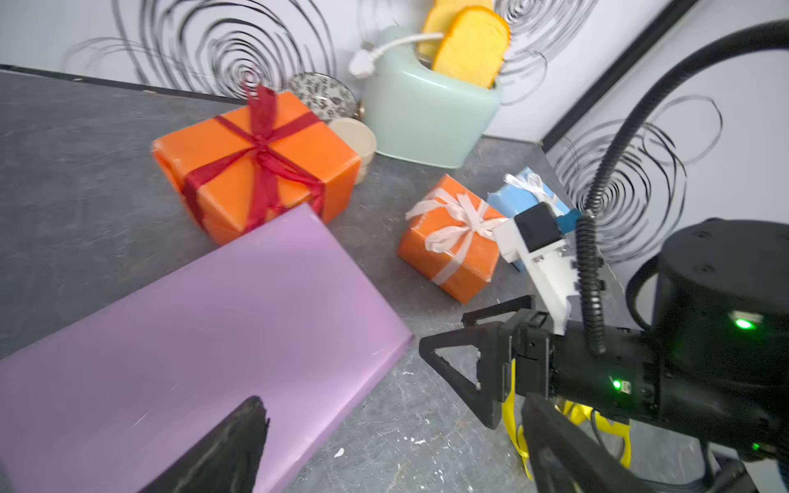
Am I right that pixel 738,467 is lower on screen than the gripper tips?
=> Yes.
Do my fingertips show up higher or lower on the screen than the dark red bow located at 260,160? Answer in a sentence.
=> In the image, the fingertips appear lower than the dark red bow located at 260,160.
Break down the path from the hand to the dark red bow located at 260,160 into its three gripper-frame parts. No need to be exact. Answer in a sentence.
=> In the tool frame, the dark red bow located at 260,160 is offset from the fingertips by 146 mm left, 32 mm up and 254 mm forward.
